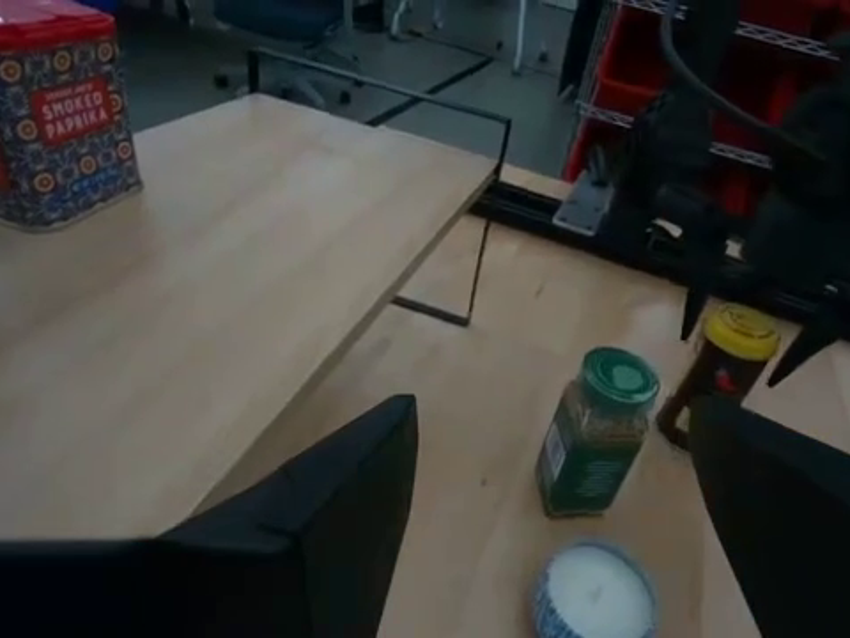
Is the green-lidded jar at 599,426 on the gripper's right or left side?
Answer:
Right
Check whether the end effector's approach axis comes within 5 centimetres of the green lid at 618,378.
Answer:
Nope
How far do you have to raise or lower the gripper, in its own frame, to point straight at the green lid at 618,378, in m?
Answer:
Down: 0.079 metres
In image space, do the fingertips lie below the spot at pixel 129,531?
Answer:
Nope
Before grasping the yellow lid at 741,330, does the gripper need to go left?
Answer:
Nope
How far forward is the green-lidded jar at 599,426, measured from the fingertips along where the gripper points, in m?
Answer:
0.180 metres
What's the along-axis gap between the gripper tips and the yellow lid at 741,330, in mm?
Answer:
255 millimetres
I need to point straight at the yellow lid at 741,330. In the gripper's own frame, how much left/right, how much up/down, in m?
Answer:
Right: 0.144 metres, then down: 0.076 metres
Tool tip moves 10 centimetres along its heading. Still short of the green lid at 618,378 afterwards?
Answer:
Yep
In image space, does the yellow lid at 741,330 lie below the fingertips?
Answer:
Nope
